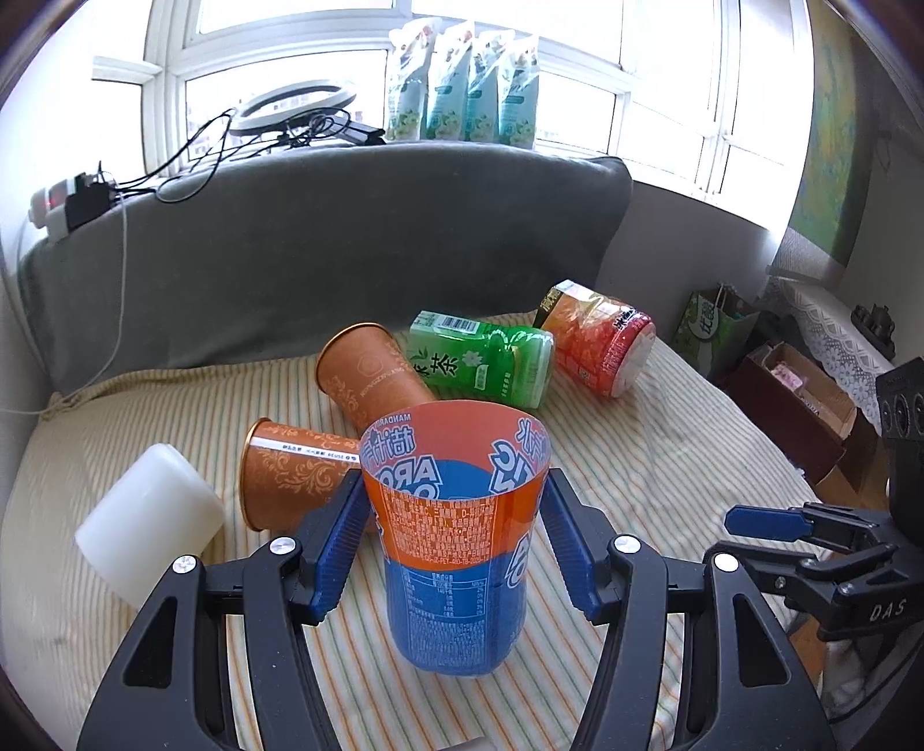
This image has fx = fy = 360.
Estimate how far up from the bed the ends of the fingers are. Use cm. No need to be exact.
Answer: 10 centimetres
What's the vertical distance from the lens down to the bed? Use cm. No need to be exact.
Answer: 21 centimetres
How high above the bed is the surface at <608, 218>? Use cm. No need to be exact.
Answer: 12 centimetres
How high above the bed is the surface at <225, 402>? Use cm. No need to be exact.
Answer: 0 centimetres
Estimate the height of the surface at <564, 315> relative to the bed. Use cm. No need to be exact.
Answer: 6 centimetres
